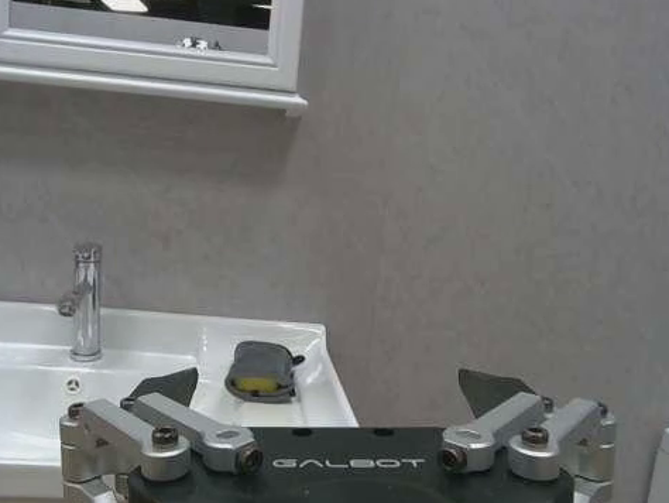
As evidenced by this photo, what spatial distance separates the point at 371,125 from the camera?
3.214 ft

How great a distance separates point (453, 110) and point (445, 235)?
0.731 ft

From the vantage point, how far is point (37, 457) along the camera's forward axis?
30.76 inches

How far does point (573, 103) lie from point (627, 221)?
0.244 m

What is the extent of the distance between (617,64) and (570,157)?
0.605ft

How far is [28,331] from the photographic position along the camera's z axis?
0.912m

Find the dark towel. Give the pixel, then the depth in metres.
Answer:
[260, 370], 0.806 metres

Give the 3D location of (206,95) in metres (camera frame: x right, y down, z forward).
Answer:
(-0.196, -0.239, 0.832)

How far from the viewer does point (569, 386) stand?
1.090 m

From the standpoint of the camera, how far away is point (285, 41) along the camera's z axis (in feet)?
2.736

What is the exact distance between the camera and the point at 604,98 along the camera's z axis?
1.025m

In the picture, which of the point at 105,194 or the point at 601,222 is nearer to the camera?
the point at 105,194

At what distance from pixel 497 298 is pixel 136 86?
0.731 meters

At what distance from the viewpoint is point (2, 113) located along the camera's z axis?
2.936 ft

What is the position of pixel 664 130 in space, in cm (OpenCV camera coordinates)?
(60.7, -22.3, 104.7)

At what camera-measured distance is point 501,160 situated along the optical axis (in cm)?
101.7

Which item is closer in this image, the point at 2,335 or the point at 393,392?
the point at 2,335
